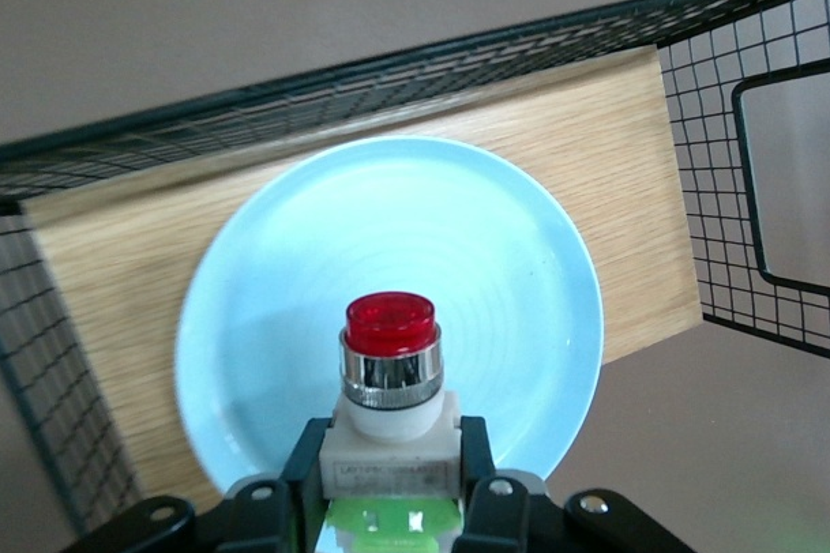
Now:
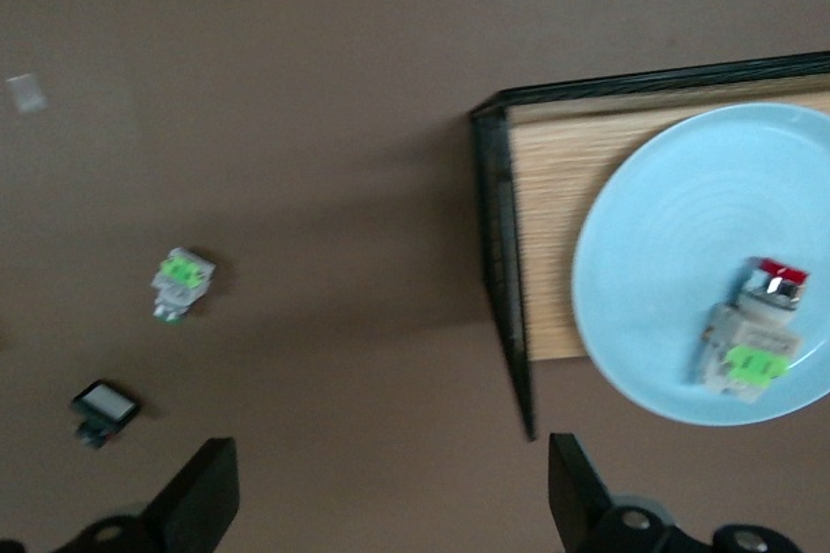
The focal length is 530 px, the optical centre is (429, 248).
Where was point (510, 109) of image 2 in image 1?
[29, 203]
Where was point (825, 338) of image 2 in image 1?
[548, 389]
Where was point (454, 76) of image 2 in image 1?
hidden
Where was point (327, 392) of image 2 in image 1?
out of view
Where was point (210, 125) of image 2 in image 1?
out of view
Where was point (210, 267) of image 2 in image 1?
out of view
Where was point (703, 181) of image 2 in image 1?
[348, 246]
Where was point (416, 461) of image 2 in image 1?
out of view
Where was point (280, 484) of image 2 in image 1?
out of view
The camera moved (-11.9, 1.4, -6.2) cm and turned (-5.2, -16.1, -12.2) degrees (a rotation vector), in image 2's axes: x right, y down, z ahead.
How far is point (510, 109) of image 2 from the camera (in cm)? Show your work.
Match in image 1: (29, 203)
Lens distortion: small
With the camera's turn undone = (29, 203) rotated by (5.2, 16.1, 12.2) degrees = (241, 105)
Parallax in x = 241 - 510 = -269 px
Pixels from centre = 241 - 429 = -188 px
Depth = (focal length * move right - pixels from centre * move ahead) / parallax = (530 * (-11.9) - (-188) * (-6.2)) / (-269) = (-6307 - 1165.6) / (-269) = -7472.6 / (-269) = 27.8 cm
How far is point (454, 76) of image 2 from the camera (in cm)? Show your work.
Match in image 1: hidden, so can't triangulate
Depth by eye: about 44.2 cm
